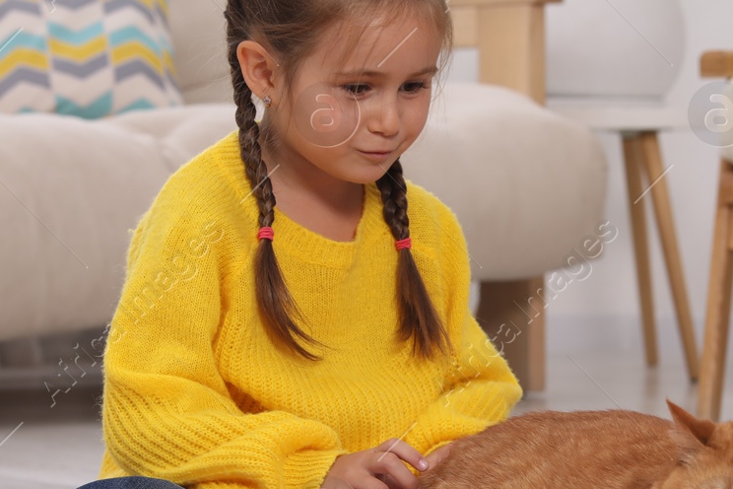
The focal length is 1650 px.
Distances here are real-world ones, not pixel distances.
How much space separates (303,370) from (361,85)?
0.83 feet

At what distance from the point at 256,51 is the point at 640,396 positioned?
1.84 m

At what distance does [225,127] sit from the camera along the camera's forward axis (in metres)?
2.70

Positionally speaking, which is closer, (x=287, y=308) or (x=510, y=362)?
(x=287, y=308)

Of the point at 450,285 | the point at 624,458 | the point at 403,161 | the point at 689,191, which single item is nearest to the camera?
the point at 624,458

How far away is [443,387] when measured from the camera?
153 cm

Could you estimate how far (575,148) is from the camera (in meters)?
2.88

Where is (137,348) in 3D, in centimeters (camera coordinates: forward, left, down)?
(134, 18, 8)

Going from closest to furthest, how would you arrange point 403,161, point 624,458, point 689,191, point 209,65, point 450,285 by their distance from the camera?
point 624,458, point 450,285, point 403,161, point 209,65, point 689,191

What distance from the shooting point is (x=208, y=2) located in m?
3.47

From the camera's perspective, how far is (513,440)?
4.33ft

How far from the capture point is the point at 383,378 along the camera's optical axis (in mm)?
1459

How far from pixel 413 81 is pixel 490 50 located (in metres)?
1.80

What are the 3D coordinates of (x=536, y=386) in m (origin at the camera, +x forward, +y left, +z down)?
(3.06, -0.32, 0.27)

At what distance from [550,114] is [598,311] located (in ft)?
5.17

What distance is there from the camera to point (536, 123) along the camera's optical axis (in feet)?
9.37

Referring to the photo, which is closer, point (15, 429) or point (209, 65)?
point (15, 429)

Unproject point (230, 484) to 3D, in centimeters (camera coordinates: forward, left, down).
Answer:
(133, 11, 19)

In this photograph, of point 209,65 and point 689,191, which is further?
point 689,191

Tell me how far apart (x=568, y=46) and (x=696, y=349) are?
70cm

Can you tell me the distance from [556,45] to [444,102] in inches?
27.6

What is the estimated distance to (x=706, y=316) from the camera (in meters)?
2.62

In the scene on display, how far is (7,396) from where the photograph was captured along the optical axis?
3.16 metres
